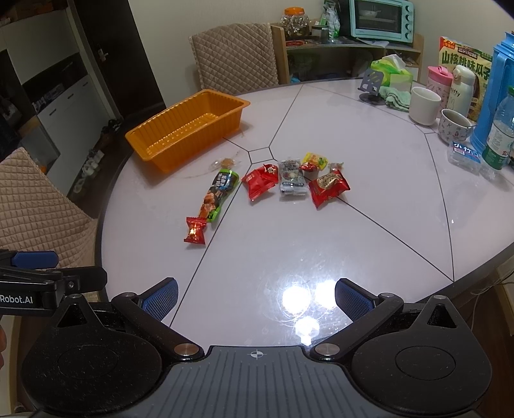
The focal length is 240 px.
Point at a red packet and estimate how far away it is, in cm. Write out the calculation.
Pixel: (197, 225)
Edges: (194, 243), (197, 217)
Apparent span = √((197 − 194)² + (243 − 217)²) = 26 px
Physical span ≈ 4.1 cm
Distance from the camera = focal length × physical span ÷ apparent span = 240 × 4.1 ÷ 26 = 37.8 cm
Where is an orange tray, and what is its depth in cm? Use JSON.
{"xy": [172, 125], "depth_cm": 60.3}
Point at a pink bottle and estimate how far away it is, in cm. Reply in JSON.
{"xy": [438, 87], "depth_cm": 44.1}
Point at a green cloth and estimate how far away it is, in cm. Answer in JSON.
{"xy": [398, 100], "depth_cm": 52.7}
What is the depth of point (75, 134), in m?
1.88
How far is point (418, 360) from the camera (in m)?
0.04
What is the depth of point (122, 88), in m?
2.46
